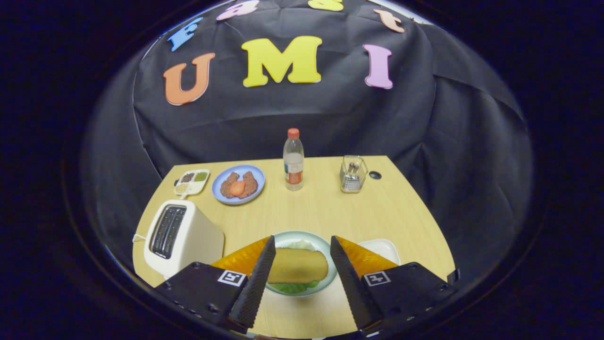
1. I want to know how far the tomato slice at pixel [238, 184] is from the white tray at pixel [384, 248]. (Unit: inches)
20.4 inches
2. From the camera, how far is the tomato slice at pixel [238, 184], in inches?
19.6 inches
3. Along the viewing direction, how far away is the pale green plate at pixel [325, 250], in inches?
12.7 inches
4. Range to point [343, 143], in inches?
31.8 inches
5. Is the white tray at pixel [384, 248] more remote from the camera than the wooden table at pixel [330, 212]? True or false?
false
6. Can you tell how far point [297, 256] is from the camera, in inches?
11.8 inches
